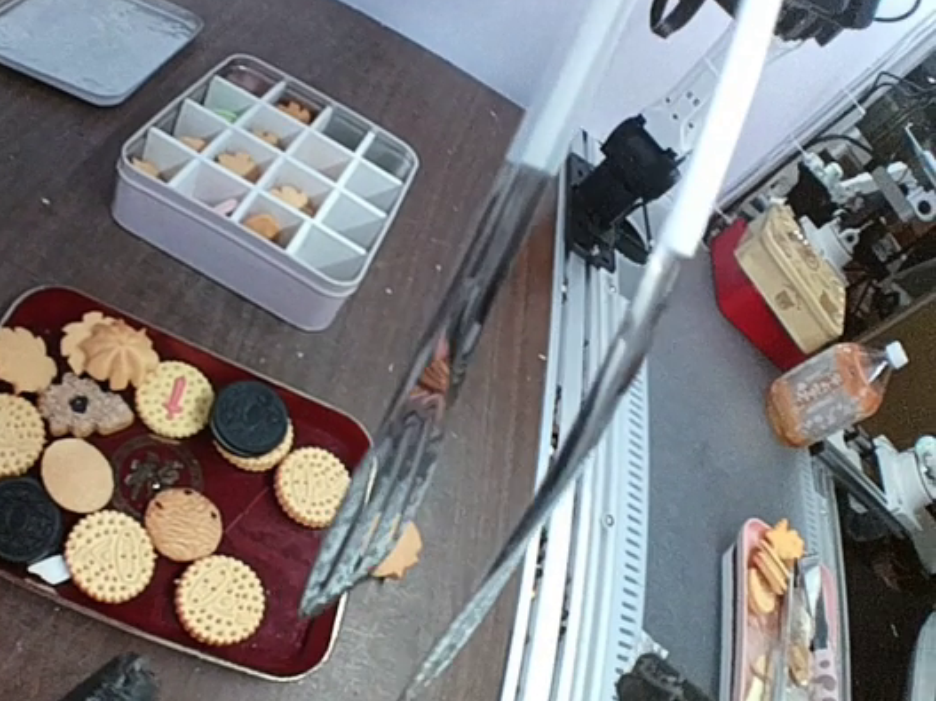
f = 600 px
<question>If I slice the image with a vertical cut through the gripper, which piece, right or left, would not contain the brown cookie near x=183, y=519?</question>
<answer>right</answer>
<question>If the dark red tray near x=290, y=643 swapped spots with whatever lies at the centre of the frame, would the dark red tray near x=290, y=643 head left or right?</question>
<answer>right</answer>
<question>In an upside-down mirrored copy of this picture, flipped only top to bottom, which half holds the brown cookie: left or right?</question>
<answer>left</answer>
